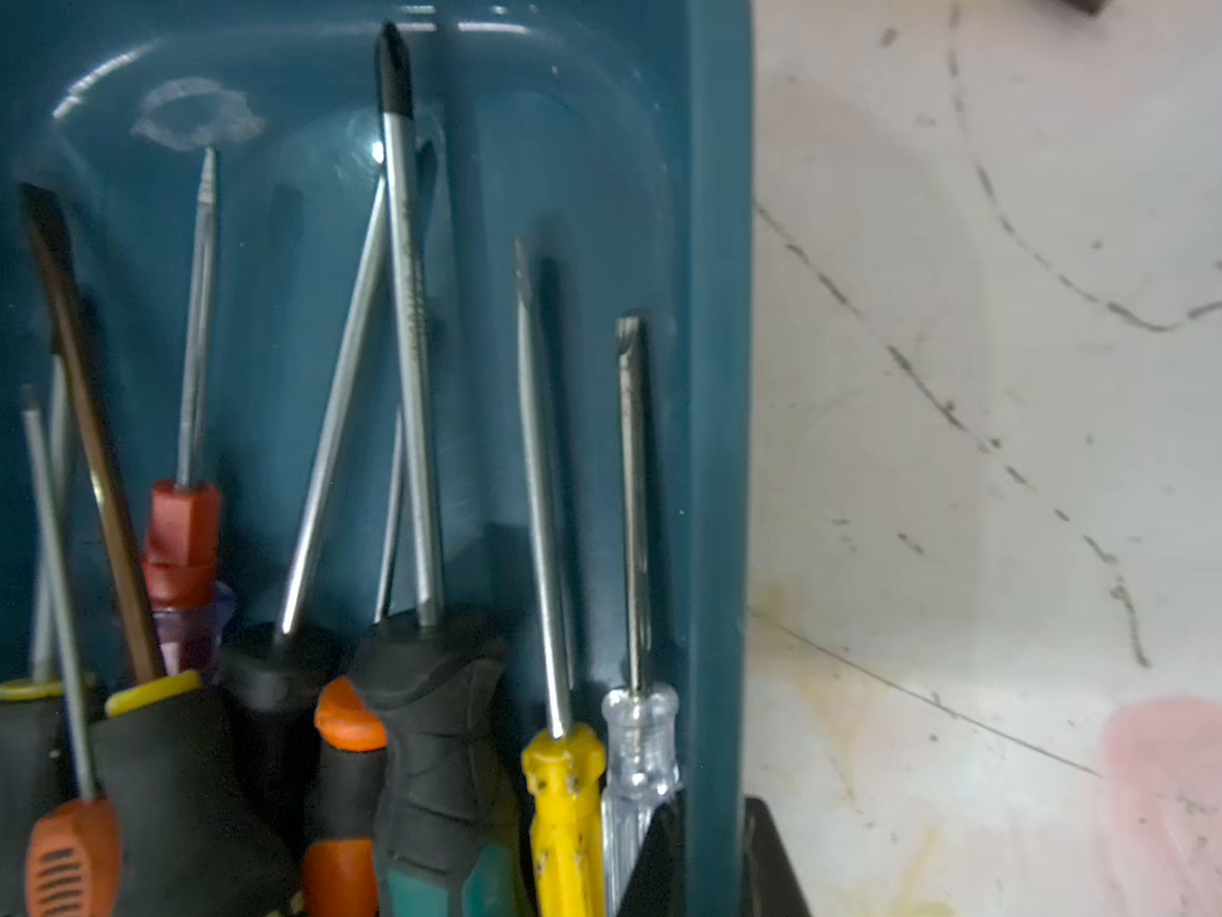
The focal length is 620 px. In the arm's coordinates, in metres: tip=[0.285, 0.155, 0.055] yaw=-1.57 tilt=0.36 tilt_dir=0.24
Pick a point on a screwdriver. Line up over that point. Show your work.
Screwdriver: at (567, 759)
Going straight down, the gripper lands at: (706, 838)
Offset right in the picture ≈ -0.028 m
Offset up in the picture ≈ -0.001 m
Picture right, in the arm's axes = (cos(yaw), sin(yaw)) = (cos(-1.57), sin(-1.57)) = (0.001, -1.000)
Picture up, in the arm's axes = (-sin(yaw), cos(yaw)) = (1.000, 0.001)
Move = offset right × picture right + offset up × picture up = -0.028 × (0.001, -1.000) + (-0.001) × (1.000, 0.001) = (-0.001, 0.028) m
Goal = tip + move = (0.285, 0.155) + (-0.001, 0.028) = (0.284, 0.183) m
Length of the move = √((-0.001)² + 0.028²) = 0.028 m
Lined up already (within 0.02 m)? 0.028 ≥ 0.02, so no
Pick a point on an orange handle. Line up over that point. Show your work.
Orange handle: at (73, 851)
Going straight down, the gripper lands at: (706, 838)
Offset right in the picture ≈ -0.114 m
Offset up in the picture ≈ -0.014 m
Picture right, in the arm's axes = (cos(yaw), sin(yaw)) = (cos(-1.57), sin(-1.57)) = (0.001, -1.000)
Picture up, in the arm's axes = (-sin(yaw), cos(yaw)) = (1.000, 0.001)
Move = offset right × picture right + offset up × picture up = -0.114 × (0.001, -1.000) + (-0.014) × (1.000, 0.001) = (-0.014, 0.114) m
Goal = tip + move = (0.285, 0.155) + (-0.014, 0.114) = (0.271, 0.269) m
Length of the move = √((-0.014)² + 0.114²) = 0.115 m
Lined up already (within 0.02 m)? 0.115 ≥ 0.02, so no
